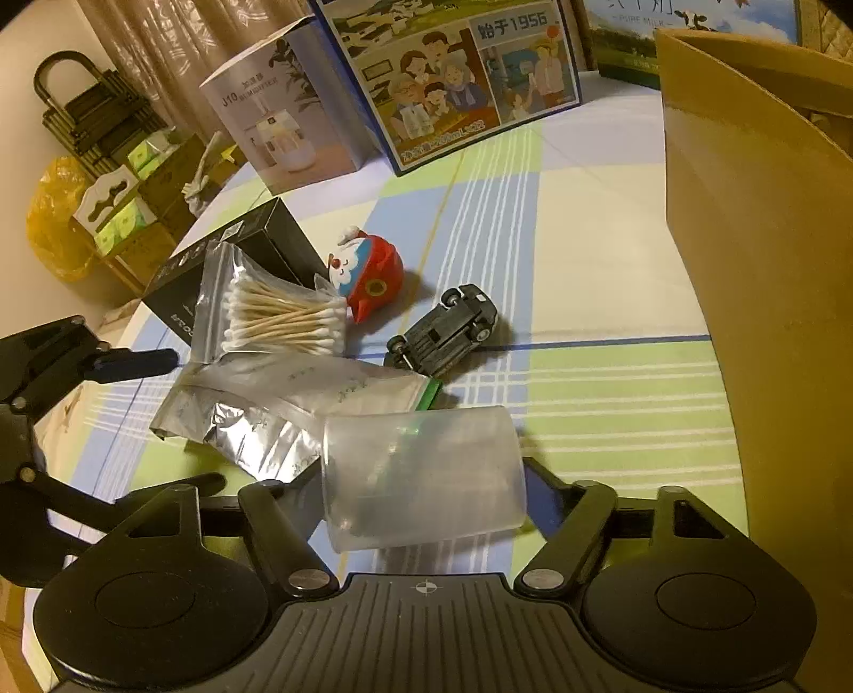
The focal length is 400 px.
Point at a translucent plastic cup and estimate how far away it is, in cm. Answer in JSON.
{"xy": [419, 477], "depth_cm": 12.4}
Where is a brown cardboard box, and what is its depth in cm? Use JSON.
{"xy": [735, 191], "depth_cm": 9.9}
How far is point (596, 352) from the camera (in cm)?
18.4
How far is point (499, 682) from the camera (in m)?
0.037
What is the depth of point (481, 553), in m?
0.150
